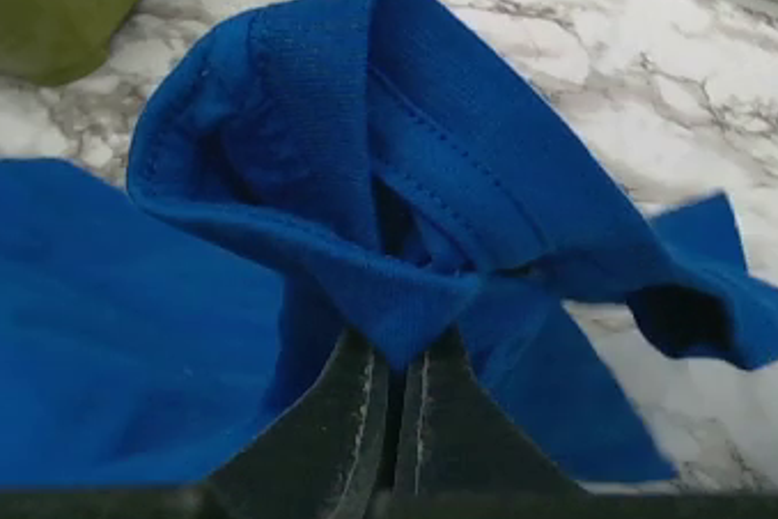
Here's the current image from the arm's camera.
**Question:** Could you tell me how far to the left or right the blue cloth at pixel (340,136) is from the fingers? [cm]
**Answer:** The lateral move that lines the hand up with the blue cloth at pixel (340,136) is 0.8 centimetres left.

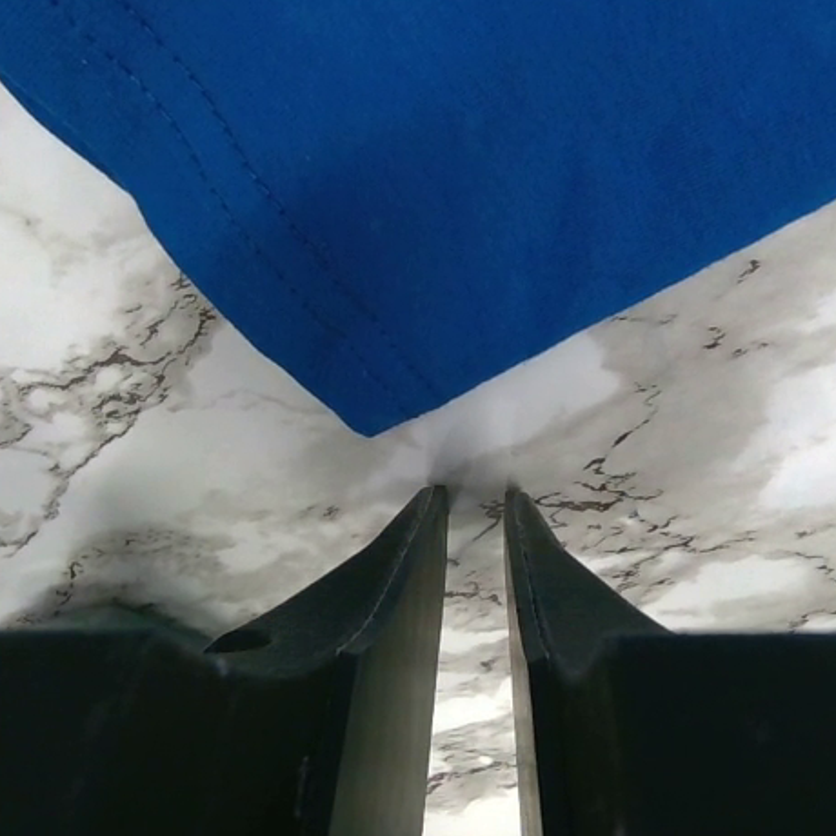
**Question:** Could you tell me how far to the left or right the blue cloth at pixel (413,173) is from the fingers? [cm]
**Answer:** The lateral move that lines the hand up with the blue cloth is 0.7 centimetres left.

